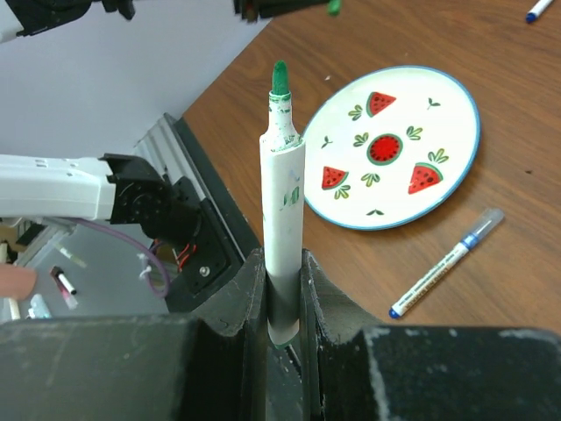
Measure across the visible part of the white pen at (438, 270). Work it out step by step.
Physical span ≈ 13.8 cm
Edge pixels: (392, 317), (499, 209)
Apparent span = sqrt((499 - 392)^2 + (317 - 209)^2) = 152 px
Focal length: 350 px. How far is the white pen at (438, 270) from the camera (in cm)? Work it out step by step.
Distance from the camera = focal length * physical span / apparent span = 350 * 13.8 / 152 = 31.8 cm
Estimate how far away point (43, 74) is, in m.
0.548
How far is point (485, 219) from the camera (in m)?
0.311
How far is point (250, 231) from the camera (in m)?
0.464
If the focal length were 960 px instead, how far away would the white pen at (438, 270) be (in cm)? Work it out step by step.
Distance from the camera = focal length * physical span / apparent span = 960 * 13.8 / 152 = 87.2 cm
